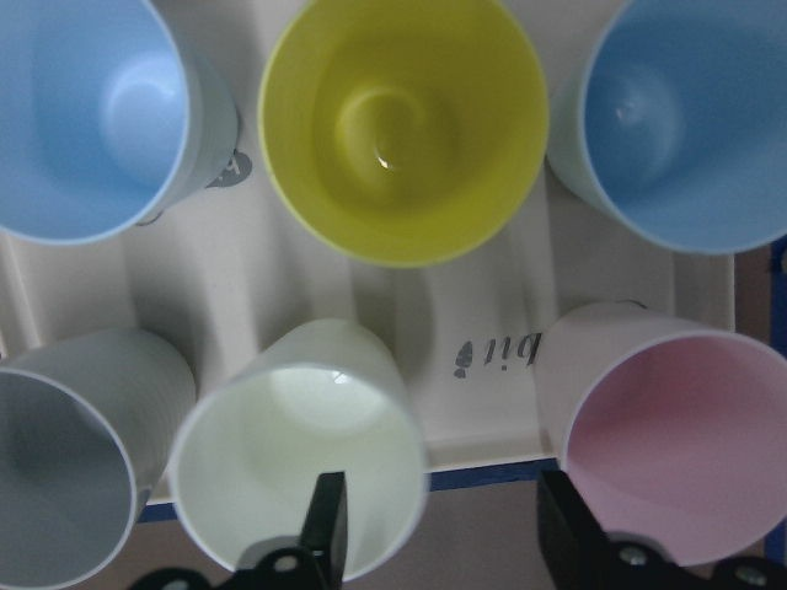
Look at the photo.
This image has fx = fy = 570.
the cup @ 118,119 fingertip range ... 18.7 cm
